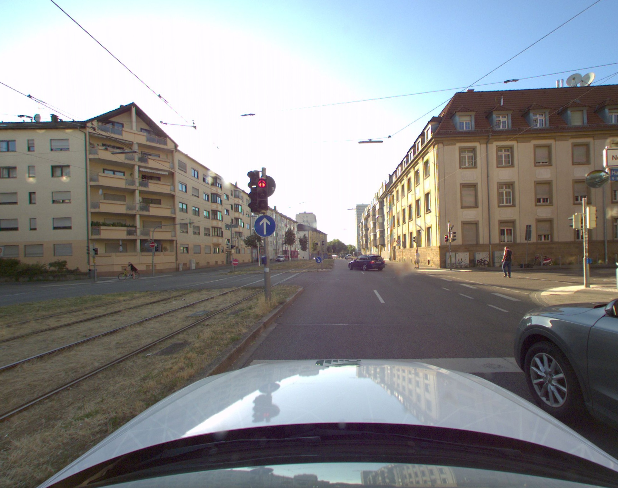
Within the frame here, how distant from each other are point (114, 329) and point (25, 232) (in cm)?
3697

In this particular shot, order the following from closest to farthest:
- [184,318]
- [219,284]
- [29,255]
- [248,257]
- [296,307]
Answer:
[184,318] < [296,307] < [219,284] < [29,255] < [248,257]

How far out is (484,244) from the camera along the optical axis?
2332 cm

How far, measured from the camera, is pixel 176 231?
1491 inches

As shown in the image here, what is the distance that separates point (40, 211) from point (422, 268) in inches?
1570

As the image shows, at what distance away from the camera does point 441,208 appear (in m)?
24.1

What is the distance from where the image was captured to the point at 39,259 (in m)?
32.5

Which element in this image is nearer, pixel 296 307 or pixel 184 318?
pixel 184 318

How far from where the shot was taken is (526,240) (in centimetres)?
2292

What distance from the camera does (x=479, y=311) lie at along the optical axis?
265 inches

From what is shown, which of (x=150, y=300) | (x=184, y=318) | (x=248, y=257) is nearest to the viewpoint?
(x=184, y=318)

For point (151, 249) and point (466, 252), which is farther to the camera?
point (151, 249)

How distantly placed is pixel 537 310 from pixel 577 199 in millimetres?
29937

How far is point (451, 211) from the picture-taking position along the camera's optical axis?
78.4 ft

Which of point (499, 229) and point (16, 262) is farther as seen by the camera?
point (16, 262)

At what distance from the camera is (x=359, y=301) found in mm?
8554

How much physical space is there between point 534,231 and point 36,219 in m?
49.6

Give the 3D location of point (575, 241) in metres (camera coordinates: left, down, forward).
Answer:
(-23.51, -0.24, 22.33)

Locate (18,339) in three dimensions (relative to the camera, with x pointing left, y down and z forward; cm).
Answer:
(540, 179, 573)

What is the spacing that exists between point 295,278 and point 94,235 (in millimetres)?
25617

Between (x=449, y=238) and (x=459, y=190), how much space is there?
4311mm

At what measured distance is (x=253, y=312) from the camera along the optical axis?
686 cm

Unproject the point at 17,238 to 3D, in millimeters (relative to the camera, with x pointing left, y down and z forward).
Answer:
(30596, -456, 32765)
